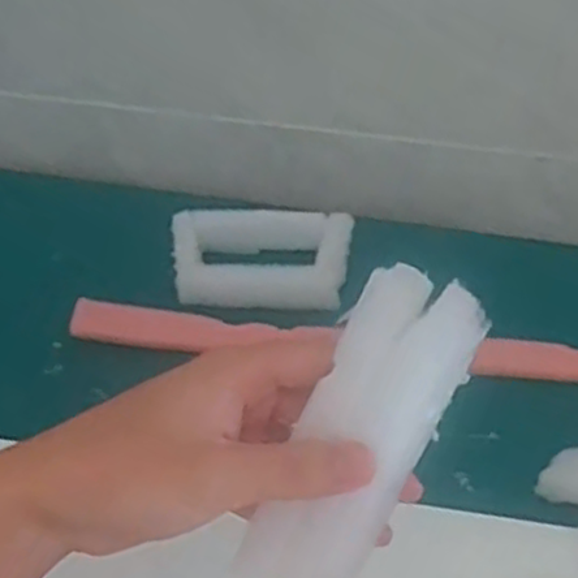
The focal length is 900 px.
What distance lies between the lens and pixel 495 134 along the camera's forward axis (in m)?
0.726

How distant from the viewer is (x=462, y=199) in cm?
76.2

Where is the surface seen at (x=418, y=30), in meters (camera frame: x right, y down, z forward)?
(0.096, -0.186, 0.676)

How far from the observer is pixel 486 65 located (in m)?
0.693

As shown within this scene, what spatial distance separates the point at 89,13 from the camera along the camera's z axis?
0.721 m

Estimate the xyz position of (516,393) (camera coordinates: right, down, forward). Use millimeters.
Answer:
(155, 71, 601)

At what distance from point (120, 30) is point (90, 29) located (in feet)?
0.079

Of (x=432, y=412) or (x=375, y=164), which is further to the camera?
(x=375, y=164)

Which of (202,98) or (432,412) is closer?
(432,412)

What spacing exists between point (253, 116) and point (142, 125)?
0.337 feet

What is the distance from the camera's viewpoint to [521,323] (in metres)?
0.667

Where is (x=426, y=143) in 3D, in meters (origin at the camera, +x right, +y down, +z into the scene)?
(0.112, -0.115, 0.737)

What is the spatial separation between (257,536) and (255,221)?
1.239ft

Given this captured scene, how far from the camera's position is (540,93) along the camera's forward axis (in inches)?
27.64

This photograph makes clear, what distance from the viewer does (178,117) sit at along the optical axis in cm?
75.9

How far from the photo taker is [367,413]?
31.6 cm

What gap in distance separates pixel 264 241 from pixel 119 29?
0.203m

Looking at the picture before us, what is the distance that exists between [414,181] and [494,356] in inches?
7.82

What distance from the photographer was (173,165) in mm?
791

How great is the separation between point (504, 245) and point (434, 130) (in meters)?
0.119
